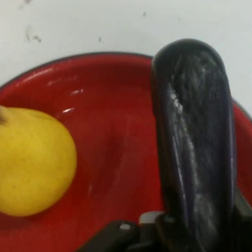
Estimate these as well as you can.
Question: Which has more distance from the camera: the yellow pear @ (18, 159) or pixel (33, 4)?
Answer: pixel (33, 4)

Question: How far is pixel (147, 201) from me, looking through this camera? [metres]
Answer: 0.293 metres

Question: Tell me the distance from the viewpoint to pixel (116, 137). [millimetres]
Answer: 314 millimetres

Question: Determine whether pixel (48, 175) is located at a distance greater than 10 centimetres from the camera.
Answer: yes

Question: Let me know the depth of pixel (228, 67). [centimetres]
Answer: 32.7 centimetres

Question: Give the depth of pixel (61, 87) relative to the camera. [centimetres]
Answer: 32.2 centimetres

